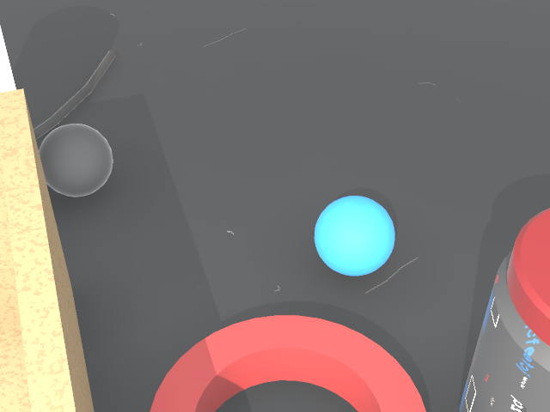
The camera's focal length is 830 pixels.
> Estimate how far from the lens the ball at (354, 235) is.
392 millimetres
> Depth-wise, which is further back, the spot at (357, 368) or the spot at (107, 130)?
The spot at (107, 130)
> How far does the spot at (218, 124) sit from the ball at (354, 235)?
152 millimetres
